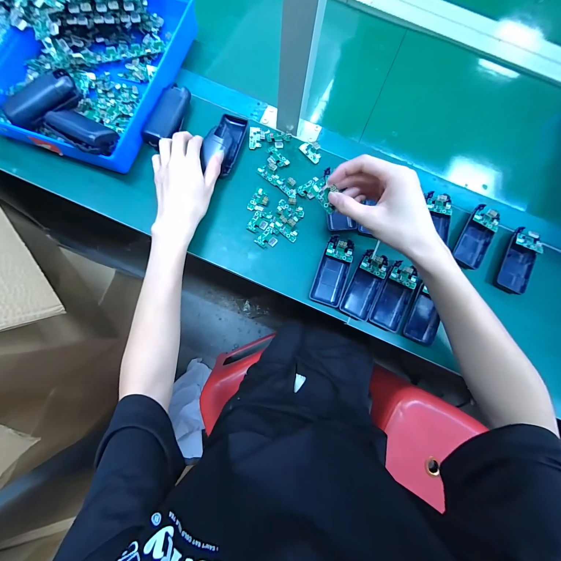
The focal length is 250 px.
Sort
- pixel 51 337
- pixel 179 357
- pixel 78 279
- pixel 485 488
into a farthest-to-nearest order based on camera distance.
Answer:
pixel 179 357, pixel 78 279, pixel 51 337, pixel 485 488

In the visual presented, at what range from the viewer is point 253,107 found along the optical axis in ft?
1.397

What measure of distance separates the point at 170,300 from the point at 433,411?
66.4cm

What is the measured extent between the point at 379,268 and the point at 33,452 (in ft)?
2.965

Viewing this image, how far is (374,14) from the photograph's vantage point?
0.494 metres

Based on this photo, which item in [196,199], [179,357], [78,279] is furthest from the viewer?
[179,357]

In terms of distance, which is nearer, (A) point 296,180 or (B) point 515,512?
(B) point 515,512

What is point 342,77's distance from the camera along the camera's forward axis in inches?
18.11

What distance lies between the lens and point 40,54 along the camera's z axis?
403mm

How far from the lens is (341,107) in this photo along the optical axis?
0.447 m

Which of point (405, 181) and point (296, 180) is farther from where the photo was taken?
point (296, 180)

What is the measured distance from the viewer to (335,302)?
36.1 cm

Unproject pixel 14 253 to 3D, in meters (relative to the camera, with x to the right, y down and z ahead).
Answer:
(-0.408, -0.041, 0.380)

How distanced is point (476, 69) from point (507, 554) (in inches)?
29.04

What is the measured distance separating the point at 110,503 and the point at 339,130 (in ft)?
1.847

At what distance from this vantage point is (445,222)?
15.32 inches

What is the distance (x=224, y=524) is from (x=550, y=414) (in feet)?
1.212

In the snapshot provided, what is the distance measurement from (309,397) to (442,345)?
244mm

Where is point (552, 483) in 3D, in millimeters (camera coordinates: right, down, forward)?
(248, 186, 226)

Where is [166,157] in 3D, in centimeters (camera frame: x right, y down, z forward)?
(-15.9, -17.2, 34.6)

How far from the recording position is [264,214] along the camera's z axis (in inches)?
15.19

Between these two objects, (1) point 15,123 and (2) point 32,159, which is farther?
(2) point 32,159

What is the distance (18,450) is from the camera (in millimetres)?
319
